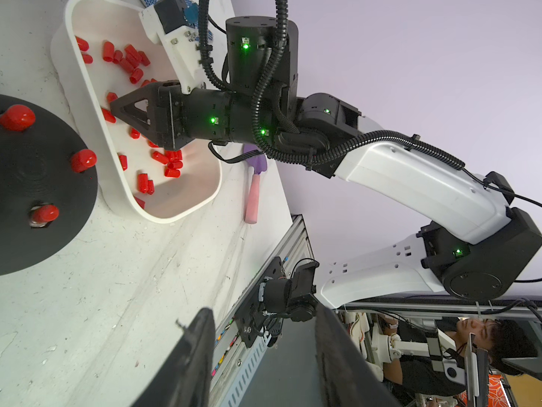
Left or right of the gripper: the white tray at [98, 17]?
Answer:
Left
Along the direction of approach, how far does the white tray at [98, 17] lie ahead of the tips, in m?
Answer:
~0.284 meters
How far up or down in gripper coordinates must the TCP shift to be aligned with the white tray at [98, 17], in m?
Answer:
Up: 0.111 meters
